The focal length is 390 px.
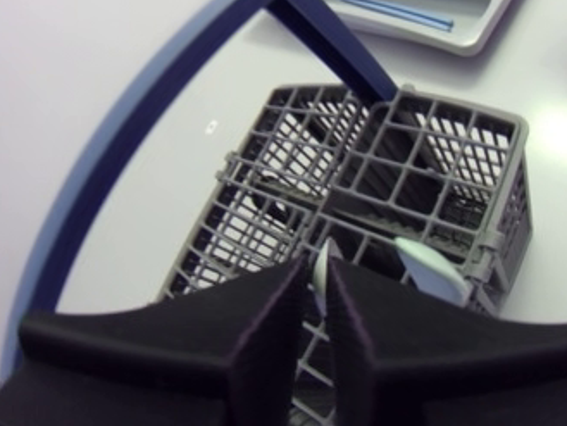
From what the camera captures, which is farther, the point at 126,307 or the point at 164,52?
the point at 126,307

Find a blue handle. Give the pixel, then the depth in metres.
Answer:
[133, 123], 0.097 metres

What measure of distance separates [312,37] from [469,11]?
269 millimetres

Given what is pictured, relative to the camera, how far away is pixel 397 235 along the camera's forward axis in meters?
0.144

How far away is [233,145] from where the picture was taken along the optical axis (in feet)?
1.421

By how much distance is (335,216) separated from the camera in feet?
0.547

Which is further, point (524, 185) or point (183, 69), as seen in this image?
point (524, 185)

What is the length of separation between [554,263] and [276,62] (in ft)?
1.238

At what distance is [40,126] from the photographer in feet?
1.857

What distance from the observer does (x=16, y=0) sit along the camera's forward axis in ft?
1.473

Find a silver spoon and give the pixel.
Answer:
(417, 264)

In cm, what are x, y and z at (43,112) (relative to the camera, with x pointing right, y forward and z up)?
(-41.3, 56.1, 15.4)

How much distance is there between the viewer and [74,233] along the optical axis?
0.312 ft

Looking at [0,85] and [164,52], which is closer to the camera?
[164,52]

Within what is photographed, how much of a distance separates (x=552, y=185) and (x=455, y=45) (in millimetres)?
134

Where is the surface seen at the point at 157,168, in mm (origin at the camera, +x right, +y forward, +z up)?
(-174, 516, 58)

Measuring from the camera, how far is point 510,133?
0.435 ft

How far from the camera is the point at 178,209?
0.446 metres

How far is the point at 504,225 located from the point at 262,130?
0.454ft
